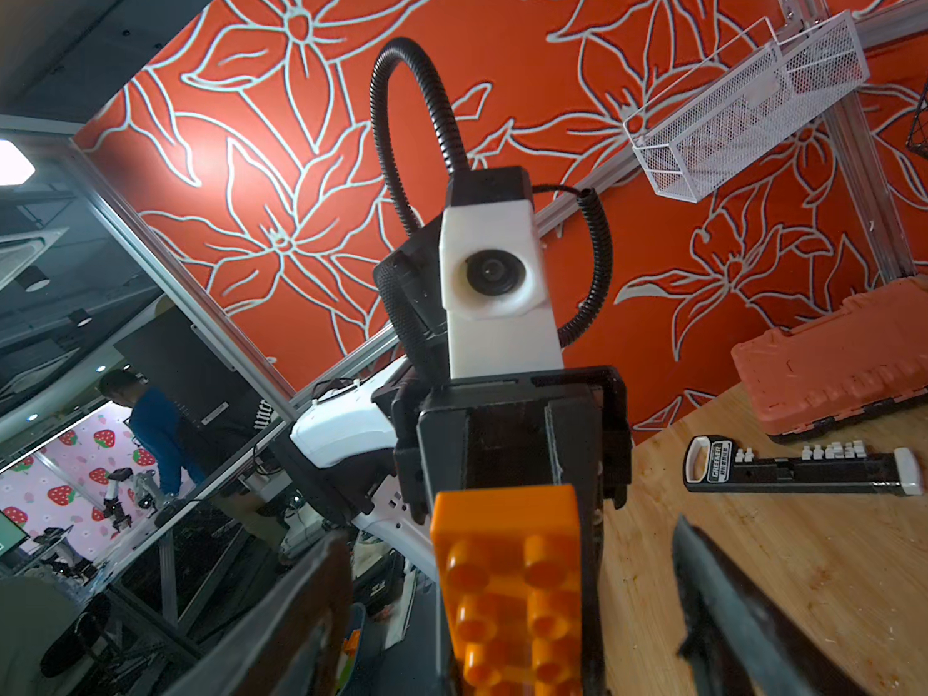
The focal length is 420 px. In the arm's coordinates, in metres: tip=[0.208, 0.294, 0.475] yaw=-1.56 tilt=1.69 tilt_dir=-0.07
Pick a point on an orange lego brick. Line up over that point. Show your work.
Orange lego brick: at (506, 533)
Going straight down, the gripper lands at: (515, 550)
Error right in the picture ~ 0.001 m
Error up in the picture ~ -0.001 m
Picture right, in the arm's axes = (cos(yaw), sin(yaw)) = (cos(-1.56), sin(-1.56)) = (0.011, -1.000)
Picture up, in the arm's axes = (-sin(yaw), cos(yaw)) = (1.000, 0.011)
Move = error right * picture right + error up * picture up = 0.001 * (0.011, -1.000) + (-0.001) * (1.000, 0.011) = (-0.001, -0.001) m
Target = tip + move = (0.208, 0.294) + (-0.001, -0.001) = (0.207, 0.293) m
Distance to move = sqrt((-0.001)**2 + (-0.001)**2) = 0.001 m
Lined up already (within 0.02 m)? 0.001 < 0.02, so yes
